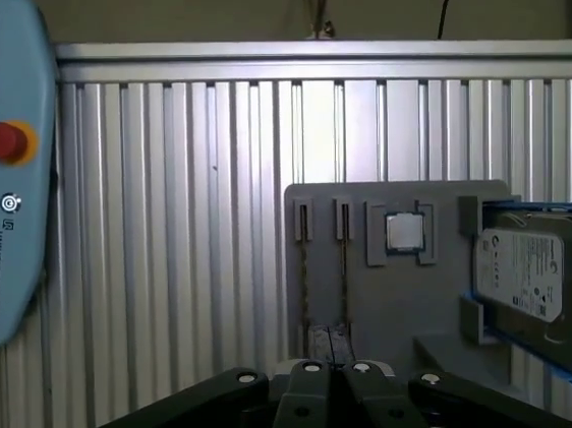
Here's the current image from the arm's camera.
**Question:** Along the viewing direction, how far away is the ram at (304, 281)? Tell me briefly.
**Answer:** In this image, the depth of the ram at (304, 281) is roughly 36.4 cm.

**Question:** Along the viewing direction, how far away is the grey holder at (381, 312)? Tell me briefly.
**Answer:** In this image, the depth of the grey holder at (381, 312) is roughly 36.6 cm.

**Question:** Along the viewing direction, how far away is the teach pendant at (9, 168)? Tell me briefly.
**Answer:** In this image, the depth of the teach pendant at (9, 168) is roughly 33.4 cm.

